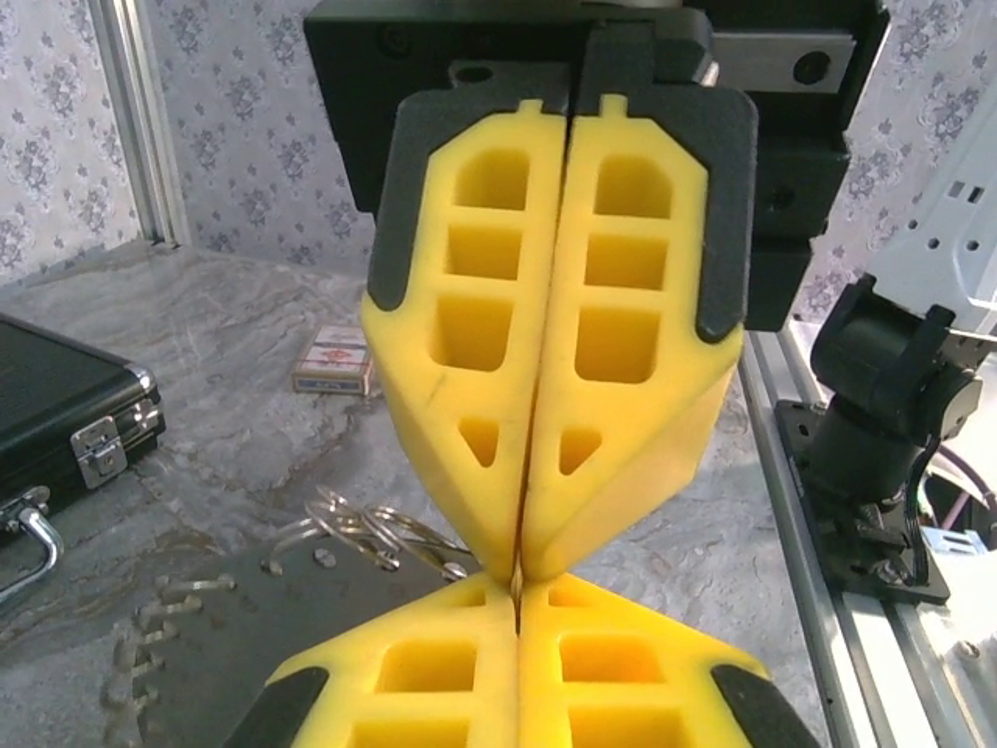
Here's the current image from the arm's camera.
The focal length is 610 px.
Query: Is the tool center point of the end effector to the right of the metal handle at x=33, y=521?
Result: yes
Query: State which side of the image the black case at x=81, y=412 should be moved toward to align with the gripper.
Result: right
